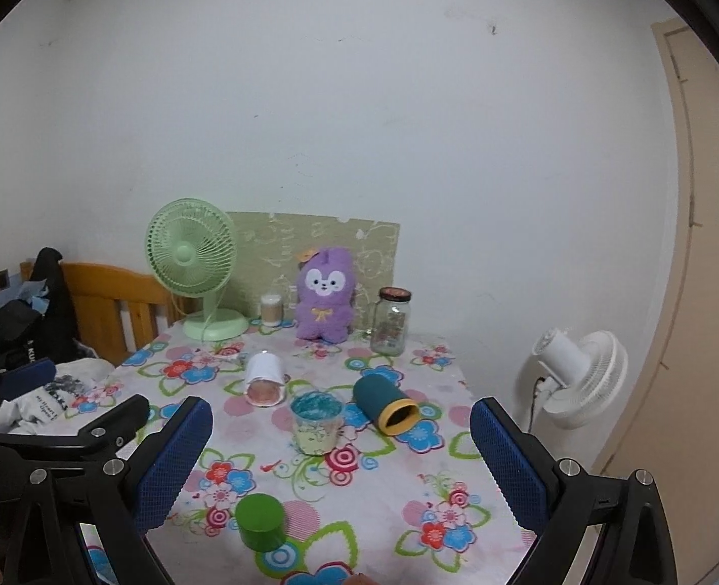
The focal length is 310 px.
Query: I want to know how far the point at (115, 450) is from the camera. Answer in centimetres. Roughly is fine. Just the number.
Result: 9
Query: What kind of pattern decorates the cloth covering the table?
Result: The cloth has a colourful pattern of flowers, leaves and circles.
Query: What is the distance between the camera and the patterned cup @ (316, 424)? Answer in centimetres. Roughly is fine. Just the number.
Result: 36
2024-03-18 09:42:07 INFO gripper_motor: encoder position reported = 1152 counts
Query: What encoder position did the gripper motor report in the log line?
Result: The gripper motor reported an encoder position of 1152 counts.
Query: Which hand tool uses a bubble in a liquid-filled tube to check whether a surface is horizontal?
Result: A spirit level
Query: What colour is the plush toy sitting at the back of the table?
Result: Purple
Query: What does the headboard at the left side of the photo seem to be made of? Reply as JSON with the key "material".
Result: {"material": "wood"}
